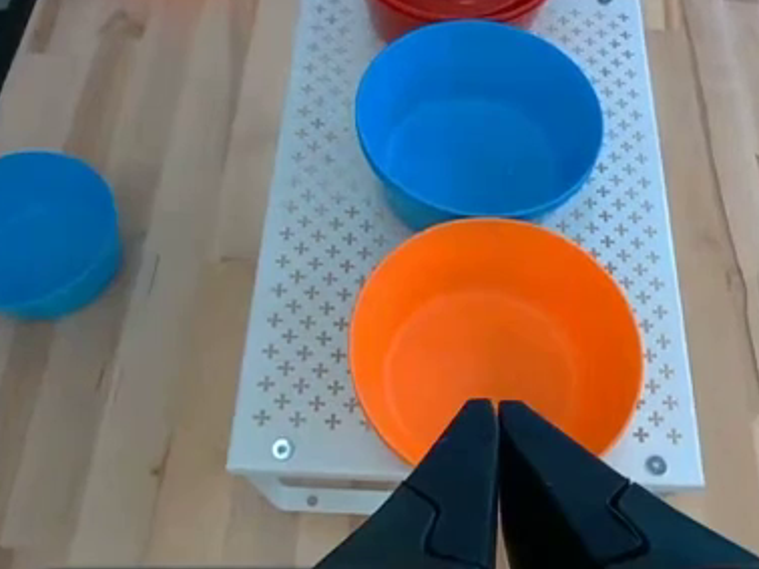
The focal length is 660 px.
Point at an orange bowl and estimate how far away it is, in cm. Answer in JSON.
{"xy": [494, 318], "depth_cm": 29.5}
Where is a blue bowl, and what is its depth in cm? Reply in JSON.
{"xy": [21, 246], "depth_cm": 45.9}
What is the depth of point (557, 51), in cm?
33.1
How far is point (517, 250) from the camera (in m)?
0.285
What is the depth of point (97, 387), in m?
0.429
